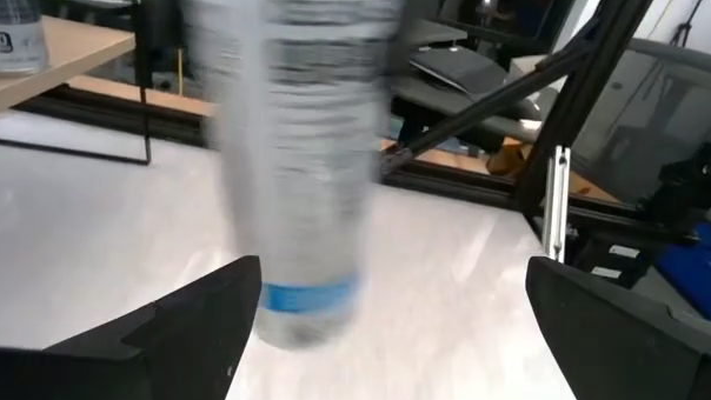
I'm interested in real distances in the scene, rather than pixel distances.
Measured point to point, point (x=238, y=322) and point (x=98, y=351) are 3.7cm apart.
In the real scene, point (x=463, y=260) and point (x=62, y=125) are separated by 53.0cm, point to point.
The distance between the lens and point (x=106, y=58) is 32.9cm.
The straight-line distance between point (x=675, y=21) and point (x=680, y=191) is 217.2cm.
